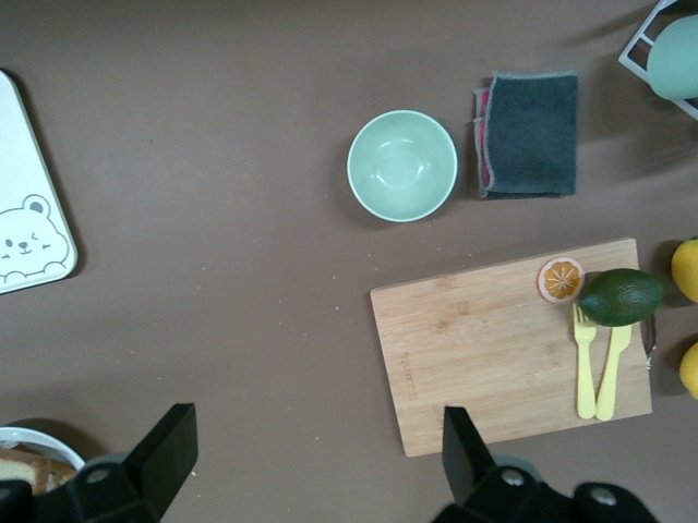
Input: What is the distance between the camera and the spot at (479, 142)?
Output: 489 mm
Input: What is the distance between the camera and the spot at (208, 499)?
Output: 608 mm
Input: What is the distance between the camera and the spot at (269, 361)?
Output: 565 mm
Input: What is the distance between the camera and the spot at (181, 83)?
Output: 503 mm
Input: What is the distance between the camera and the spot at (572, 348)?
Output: 533 mm
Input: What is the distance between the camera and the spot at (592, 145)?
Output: 500 mm
